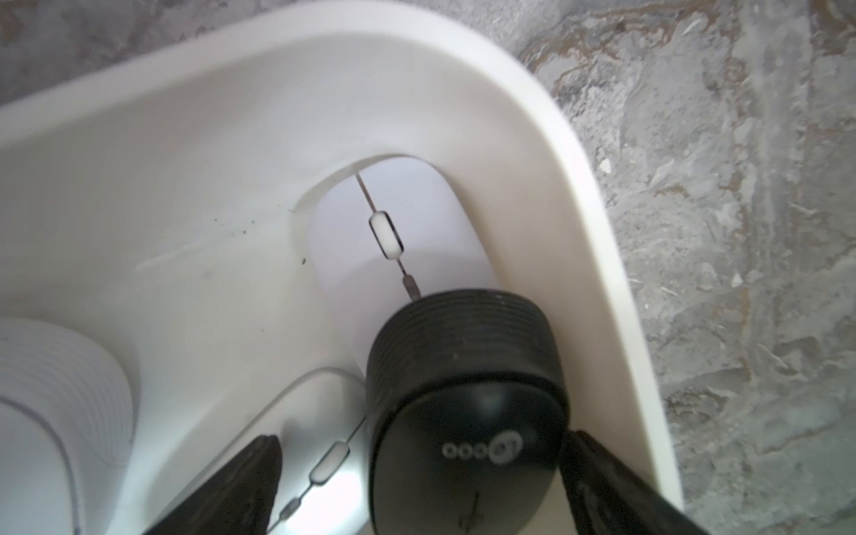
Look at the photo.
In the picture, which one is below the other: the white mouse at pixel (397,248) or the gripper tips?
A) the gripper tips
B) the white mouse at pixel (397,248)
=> A) the gripper tips
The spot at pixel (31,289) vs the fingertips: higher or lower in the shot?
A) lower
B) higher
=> B) higher
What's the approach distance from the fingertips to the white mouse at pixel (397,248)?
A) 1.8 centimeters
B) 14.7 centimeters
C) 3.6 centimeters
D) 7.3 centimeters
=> C) 3.6 centimeters
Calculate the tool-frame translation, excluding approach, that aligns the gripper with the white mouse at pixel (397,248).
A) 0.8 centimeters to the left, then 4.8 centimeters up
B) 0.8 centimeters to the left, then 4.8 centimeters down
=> A) 0.8 centimeters to the left, then 4.8 centimeters up
